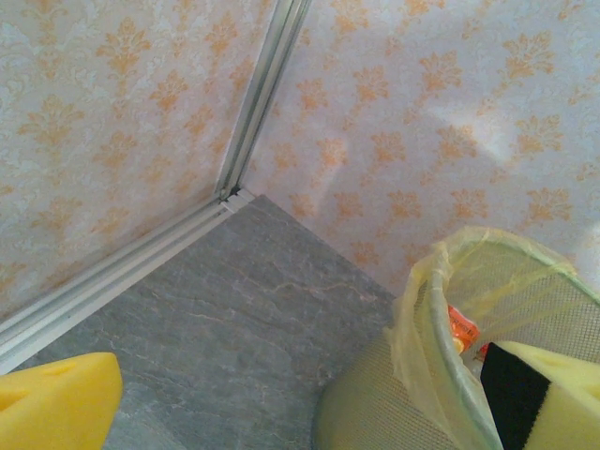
| true distance pixel (146, 284) to pixel (433, 342) (centimeters) | 38.5 |
| true distance pixel (529, 176) to pixel (270, 427) (centimeters) | 45.2 |
| pixel (529, 176) camera range (centimeters) | 47.2 |
| extra camera distance pixel (266, 157) compared to pixel (270, 427) (centimeters) | 23.4 |
| distance camera to pixel (551, 207) (centimeters) | 47.6 |
| closer: pixel (146, 284) or pixel (433, 342) | pixel (433, 342) |
| pixel (465, 172) distance from lens (centimeters) | 51.0 |
